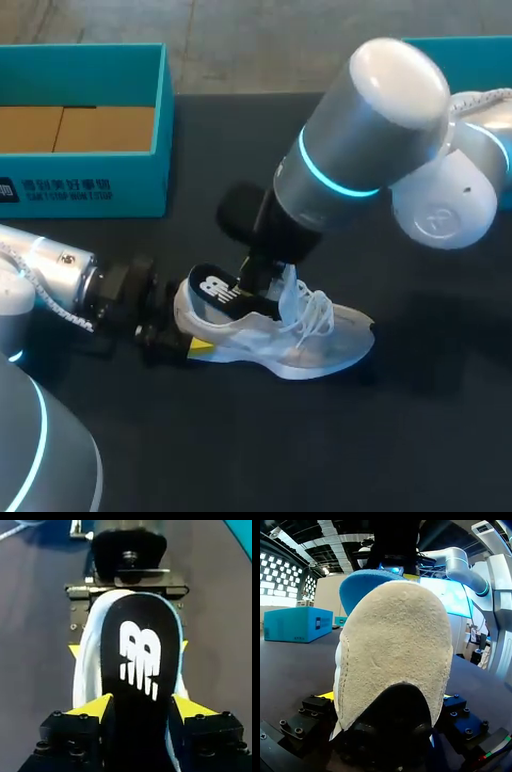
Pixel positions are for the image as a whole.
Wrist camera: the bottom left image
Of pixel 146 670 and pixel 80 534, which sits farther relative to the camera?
pixel 80 534

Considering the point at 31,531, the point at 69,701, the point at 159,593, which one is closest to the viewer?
the point at 159,593

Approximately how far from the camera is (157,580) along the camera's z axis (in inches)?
8.10

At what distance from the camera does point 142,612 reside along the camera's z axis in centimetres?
13.7

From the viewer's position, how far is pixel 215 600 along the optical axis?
0.866 ft

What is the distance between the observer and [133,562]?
0.177 metres

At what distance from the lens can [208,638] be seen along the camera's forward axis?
9.84 inches

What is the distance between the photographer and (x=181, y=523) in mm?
314

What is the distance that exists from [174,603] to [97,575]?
89 millimetres

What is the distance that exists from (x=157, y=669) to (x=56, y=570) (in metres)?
0.251

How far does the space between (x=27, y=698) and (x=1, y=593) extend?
185 mm

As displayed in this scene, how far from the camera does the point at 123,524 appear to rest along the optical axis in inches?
5.51

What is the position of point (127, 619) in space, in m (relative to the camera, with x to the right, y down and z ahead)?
(0.001, -0.018, 0.140)

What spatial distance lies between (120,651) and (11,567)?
11.88 inches

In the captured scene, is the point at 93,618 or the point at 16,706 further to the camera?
the point at 16,706

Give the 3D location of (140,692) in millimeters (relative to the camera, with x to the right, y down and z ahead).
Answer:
(9, 31, 132)

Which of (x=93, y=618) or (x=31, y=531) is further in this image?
(x=31, y=531)

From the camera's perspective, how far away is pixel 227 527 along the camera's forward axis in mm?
306

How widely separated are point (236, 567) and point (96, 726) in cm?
31.2

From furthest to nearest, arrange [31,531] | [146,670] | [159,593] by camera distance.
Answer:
[31,531] > [159,593] > [146,670]

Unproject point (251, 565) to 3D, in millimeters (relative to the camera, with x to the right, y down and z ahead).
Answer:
(208, -129, 277)

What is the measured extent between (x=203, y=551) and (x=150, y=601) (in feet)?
0.745

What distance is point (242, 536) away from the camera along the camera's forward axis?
276 mm
